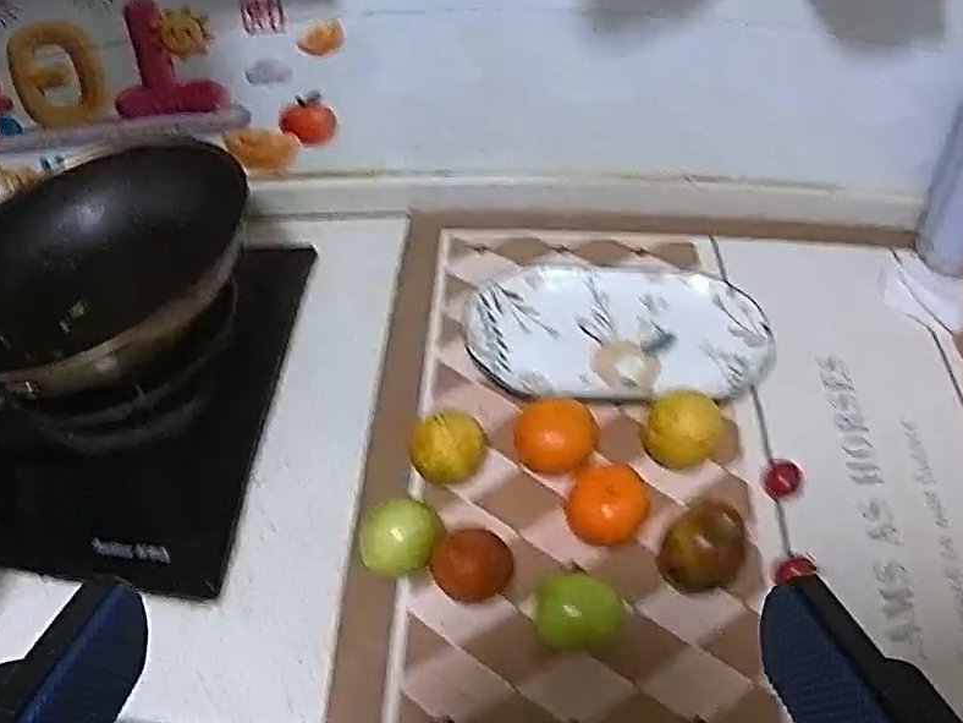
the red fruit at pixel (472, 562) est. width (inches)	2.3
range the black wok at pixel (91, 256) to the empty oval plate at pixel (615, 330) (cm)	51.0
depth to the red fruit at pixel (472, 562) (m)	0.484
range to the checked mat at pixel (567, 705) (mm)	449
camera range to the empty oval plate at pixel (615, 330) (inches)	26.3
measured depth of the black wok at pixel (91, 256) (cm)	67.5
